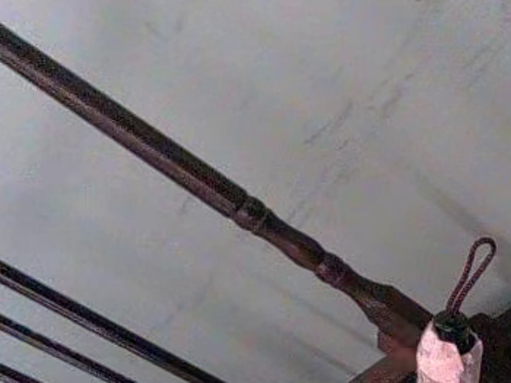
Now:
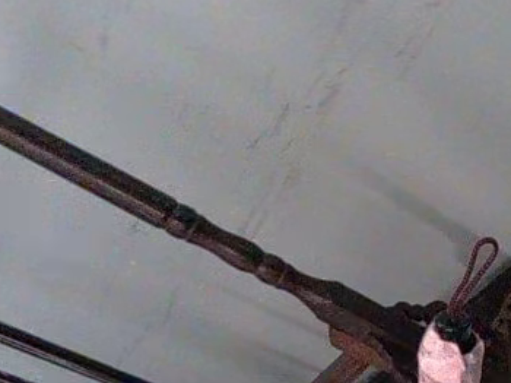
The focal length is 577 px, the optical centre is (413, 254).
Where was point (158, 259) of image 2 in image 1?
[201, 242]
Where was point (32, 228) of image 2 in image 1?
[83, 200]
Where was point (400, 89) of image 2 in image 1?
[464, 100]
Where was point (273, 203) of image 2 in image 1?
[322, 199]
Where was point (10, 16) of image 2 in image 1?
out of view
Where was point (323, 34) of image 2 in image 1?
[395, 38]
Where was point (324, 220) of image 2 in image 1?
[370, 220]
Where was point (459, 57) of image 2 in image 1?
out of view
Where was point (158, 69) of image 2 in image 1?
[228, 57]
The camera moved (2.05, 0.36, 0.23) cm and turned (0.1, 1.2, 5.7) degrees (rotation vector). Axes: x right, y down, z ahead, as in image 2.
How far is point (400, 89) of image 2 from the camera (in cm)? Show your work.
In image 1: (464, 100)
Lens distortion: small
With the camera's turn undone = (464, 100) rotated by (-0.1, -1.2, -5.7) degrees = (436, 98)
Shift in x = 436 - 400 = 36 px
Pixels from centre = 436 - 413 = 23 px
Depth = (focal length * move right - pixels from centre * move ahead) / shift = (577 * 2.05 - 23 * 0.23) / 36 = (1182.85 - 5.29) / 36 = 1177.56 / 36 = 32.7 cm
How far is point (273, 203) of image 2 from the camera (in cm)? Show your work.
In image 1: (322, 199)
Lens distortion: small
With the camera's turn undone = (322, 199) rotated by (-0.1, -1.2, -5.7) degrees = (305, 210)
Shift in x = 305 - 273 = 32 px
Pixels from centre = 305 - 413 = -108 px
Depth = (focal length * move right - pixels from centre * move ahead) / shift = (577 * 2.05 - (-108) * 0.23) / 32 = (1182.85 - (-24.84)) / 32 = 1207.69 / 32 = 37.7 cm
